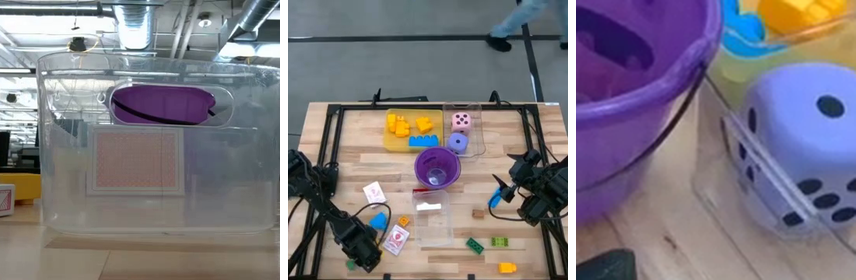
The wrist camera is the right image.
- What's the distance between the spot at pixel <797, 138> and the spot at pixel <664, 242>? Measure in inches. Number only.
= 4.2
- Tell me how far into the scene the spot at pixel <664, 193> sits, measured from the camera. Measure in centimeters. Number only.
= 39.0
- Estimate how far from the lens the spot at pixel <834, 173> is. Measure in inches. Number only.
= 12.9
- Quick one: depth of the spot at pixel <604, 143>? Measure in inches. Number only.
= 10.5
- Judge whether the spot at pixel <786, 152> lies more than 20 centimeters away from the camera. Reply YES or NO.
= YES
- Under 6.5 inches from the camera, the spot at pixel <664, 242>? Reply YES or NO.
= NO
